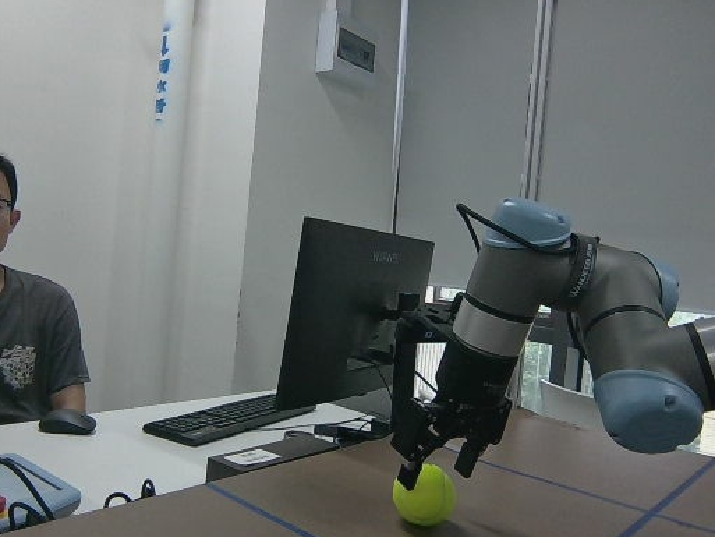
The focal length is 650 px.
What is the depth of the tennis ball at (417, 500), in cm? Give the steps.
Physical size ≈ 6.7 cm
Edges: (398, 511), (452, 483)
Size in the image = √((452 - 398)² + (511 - 483)²) = 61 px
Depth = focal length × physical size / size in the image = 650 × 6.7 / 61 = 71.4 cm
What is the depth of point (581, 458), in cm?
102.9
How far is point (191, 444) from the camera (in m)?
1.234
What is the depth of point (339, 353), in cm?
115.1
